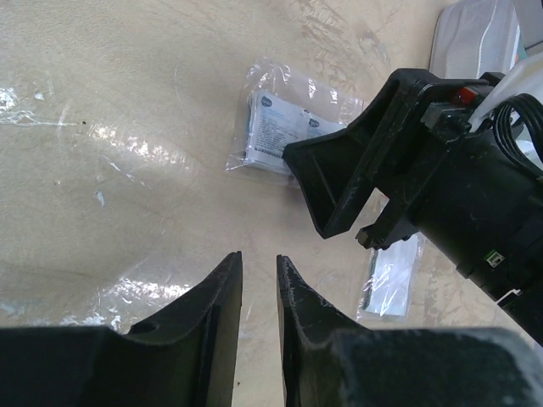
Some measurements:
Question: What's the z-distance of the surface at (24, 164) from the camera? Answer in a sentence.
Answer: The surface at (24, 164) has a depth from the camera of 6.4 inches.

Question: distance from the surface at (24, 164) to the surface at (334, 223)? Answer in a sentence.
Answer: The segment joining the surface at (24, 164) and the surface at (334, 223) has a length of 6.5 inches.

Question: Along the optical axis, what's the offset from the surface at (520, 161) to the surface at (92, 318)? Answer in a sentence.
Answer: Relative to the surface at (520, 161), the surface at (92, 318) is further back by 1.5 inches.

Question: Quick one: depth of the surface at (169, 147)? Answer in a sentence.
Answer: The surface at (169, 147) is at a depth of 8.1 inches.

